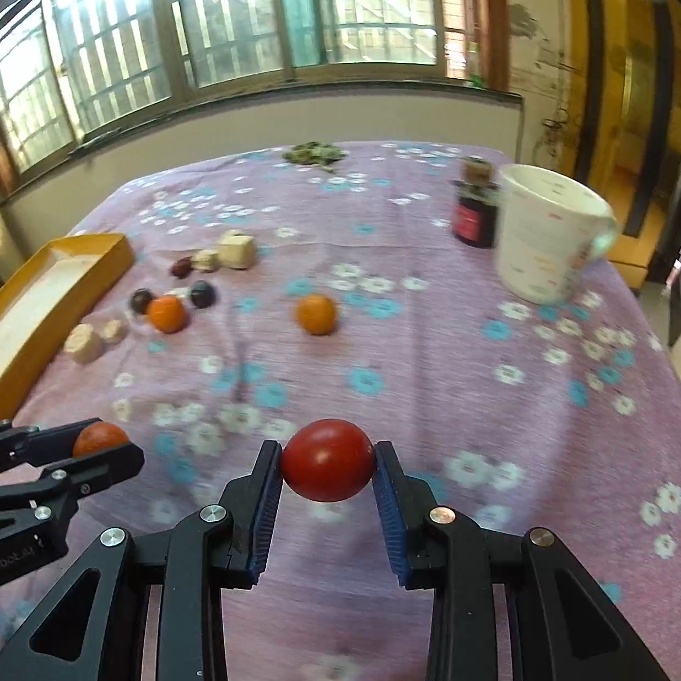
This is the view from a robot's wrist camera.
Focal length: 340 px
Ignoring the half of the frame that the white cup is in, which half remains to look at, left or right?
left
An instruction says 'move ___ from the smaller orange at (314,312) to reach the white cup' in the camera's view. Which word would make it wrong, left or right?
left
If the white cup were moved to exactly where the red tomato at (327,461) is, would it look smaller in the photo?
no
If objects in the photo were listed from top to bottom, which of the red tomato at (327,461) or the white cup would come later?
the red tomato
